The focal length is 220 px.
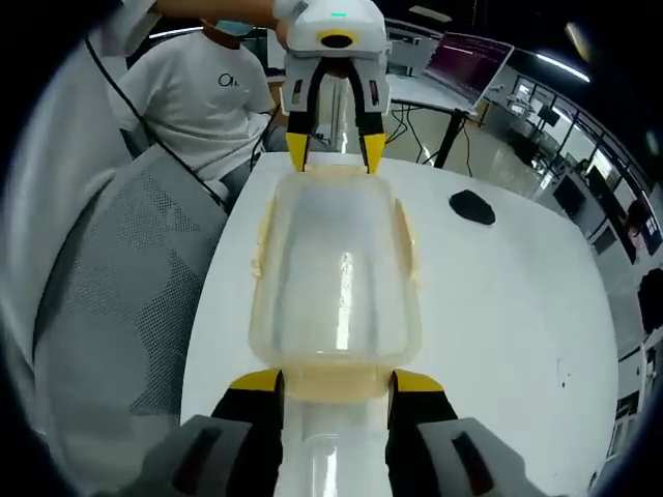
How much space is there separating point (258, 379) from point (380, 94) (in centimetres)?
23.6

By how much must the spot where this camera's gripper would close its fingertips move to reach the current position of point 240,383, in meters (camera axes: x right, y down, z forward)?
(-0.054, 0.000, -0.044)

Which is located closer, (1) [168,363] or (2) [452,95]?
(1) [168,363]

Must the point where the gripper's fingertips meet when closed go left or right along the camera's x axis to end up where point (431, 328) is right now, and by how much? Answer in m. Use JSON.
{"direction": "right", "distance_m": 0.108}

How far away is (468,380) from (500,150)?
173.59 inches

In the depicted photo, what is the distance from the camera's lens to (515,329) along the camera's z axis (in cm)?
23.5

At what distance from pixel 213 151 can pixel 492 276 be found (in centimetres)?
80.1

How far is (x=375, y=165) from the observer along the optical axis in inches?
7.84

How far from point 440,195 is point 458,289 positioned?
206 mm

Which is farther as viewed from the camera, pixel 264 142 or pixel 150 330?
pixel 264 142

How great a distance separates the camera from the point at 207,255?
0.288 metres

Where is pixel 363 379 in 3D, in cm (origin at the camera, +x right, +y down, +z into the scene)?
(1.7, 6.6, 11.1)

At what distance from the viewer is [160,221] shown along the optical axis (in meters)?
0.227

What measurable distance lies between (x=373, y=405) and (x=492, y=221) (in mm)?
381

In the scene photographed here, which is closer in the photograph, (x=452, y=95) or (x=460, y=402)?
(x=460, y=402)

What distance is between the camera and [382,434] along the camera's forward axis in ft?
0.565

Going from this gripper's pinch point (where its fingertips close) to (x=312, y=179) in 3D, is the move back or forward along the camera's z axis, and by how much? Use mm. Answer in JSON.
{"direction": "forward", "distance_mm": 76}

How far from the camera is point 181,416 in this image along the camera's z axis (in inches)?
6.20

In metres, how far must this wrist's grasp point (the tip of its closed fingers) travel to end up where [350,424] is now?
0.119

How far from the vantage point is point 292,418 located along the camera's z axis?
0.178 meters

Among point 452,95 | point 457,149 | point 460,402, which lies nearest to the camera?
point 460,402

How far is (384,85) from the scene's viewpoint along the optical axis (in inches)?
5.79

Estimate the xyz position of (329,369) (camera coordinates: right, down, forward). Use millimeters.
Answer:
(-2, 59, 114)

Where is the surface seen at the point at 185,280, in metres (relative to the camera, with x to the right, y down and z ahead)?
(-0.207, 0.022, 0.256)

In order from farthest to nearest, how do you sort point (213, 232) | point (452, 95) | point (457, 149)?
point (457, 149), point (452, 95), point (213, 232)

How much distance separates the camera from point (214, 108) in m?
0.481

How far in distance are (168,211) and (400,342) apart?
34.5 cm
